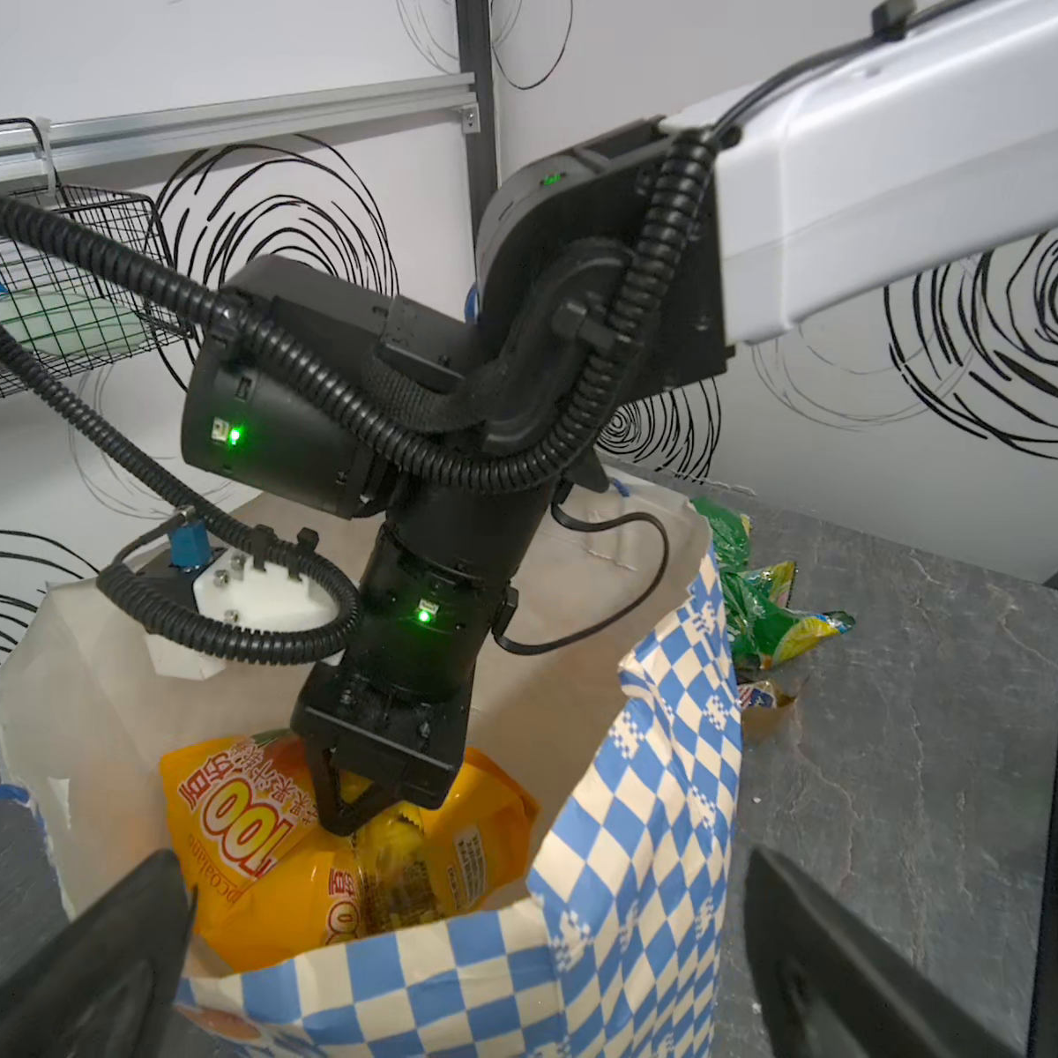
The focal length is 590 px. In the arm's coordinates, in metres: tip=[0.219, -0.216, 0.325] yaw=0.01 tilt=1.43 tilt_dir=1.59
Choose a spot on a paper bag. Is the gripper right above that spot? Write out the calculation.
Paper bag: at (570, 972)
Going straight down, the gripper lands: below the image
Offset right in the image ≈ 0.019 m
Offset up in the image ≈ 0.012 m
Image right, in the arm's axes = (cos(yaw), sin(yaw)) = (cos(0.01), sin(0.01)) = (1.000, 0.010)
Image up, in the arm's axes = (-sin(yaw), cos(yaw)) = (-0.010, 1.000)
Move = offset right * image right + offset up * image up = 0.019 * (1.000, 0.010) + 0.012 * (-0.010, 1.000) = (0.019, 0.012) m
Goal = tip + move = (0.219, -0.216) + (0.019, 0.012) = (0.238, -0.204) m
Distance to move = sqrt(0.019^2 + 0.012^2) = 0.022 m
Lined up (within 0.02 m)? 0.022 >= 0.02, so no
